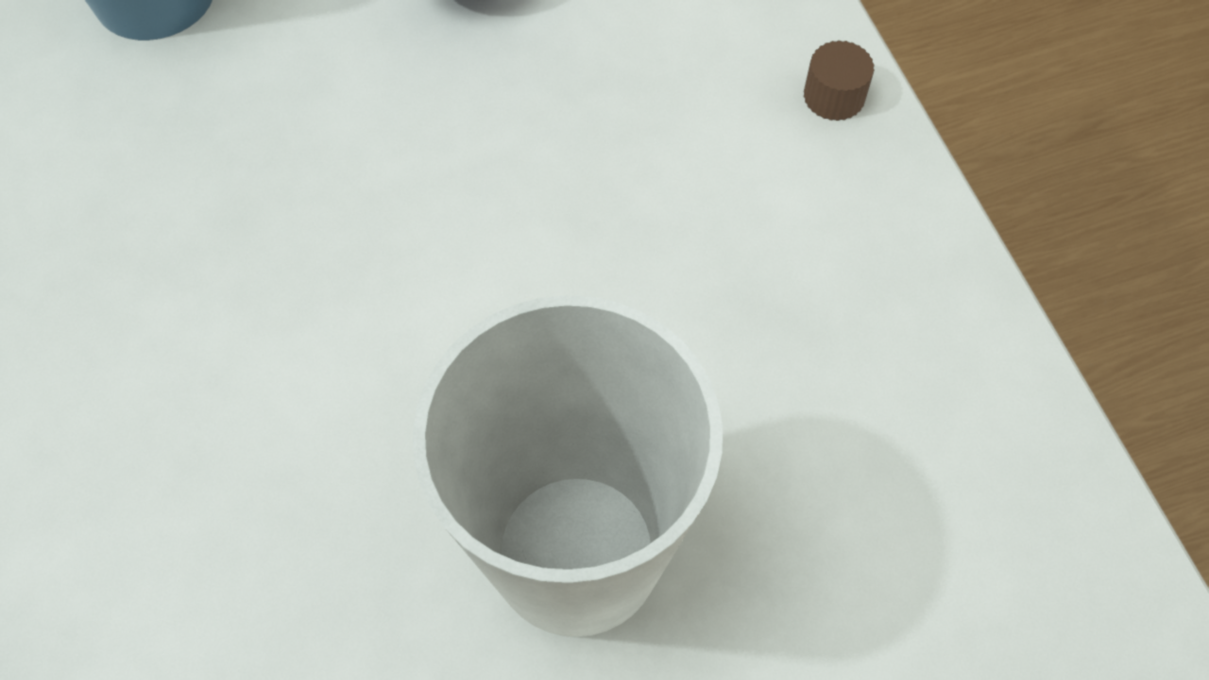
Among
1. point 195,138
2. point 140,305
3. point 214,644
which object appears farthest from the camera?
point 195,138

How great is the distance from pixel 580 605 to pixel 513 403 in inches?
2.41

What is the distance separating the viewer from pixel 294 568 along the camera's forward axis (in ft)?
1.25

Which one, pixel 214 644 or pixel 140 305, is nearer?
pixel 214 644

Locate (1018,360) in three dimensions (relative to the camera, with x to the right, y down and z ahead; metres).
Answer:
(0.141, 0.007, 0.415)

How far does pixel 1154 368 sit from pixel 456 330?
939 mm

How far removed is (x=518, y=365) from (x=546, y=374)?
1.1 cm

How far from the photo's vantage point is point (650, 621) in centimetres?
37.5

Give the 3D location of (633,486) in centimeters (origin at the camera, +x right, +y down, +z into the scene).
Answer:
(0.9, 4.6, 38.0)

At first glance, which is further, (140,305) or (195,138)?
(195,138)

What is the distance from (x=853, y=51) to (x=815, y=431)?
0.485 feet

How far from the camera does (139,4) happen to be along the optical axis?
0.46m

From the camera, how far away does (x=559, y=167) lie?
0.45 metres

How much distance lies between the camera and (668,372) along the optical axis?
0.32m

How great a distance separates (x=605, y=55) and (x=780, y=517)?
196mm

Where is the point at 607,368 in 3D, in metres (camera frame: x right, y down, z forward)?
(0.001, 0.008, 0.334)

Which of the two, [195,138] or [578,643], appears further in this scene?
[195,138]

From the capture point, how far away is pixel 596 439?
36.8cm

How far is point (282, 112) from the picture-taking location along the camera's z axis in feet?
1.52

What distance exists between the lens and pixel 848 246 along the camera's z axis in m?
0.44

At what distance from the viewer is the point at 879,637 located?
372 millimetres

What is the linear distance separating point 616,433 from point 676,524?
0.08 m

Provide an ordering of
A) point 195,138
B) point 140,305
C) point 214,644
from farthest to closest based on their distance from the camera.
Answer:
point 195,138, point 140,305, point 214,644
